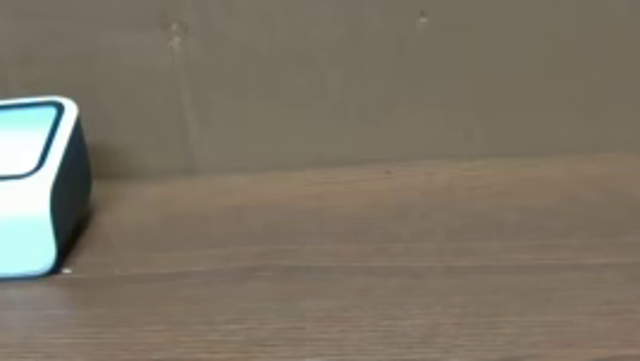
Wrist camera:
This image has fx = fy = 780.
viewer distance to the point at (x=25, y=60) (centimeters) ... 63.0
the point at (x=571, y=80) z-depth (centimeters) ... 60.0
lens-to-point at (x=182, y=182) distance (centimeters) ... 64.2
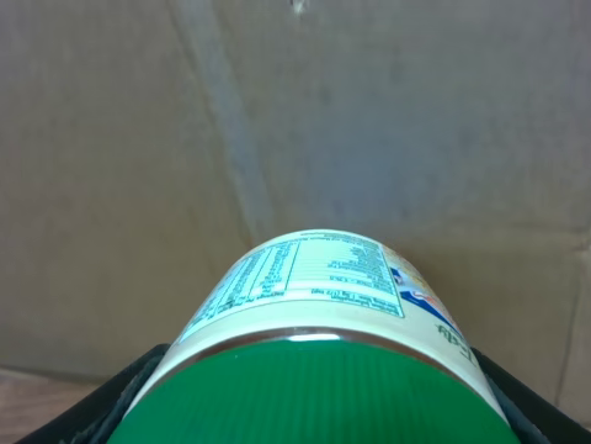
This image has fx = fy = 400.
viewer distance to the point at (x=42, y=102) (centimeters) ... 18.0
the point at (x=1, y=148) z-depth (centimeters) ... 20.2
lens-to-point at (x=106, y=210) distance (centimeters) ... 20.5
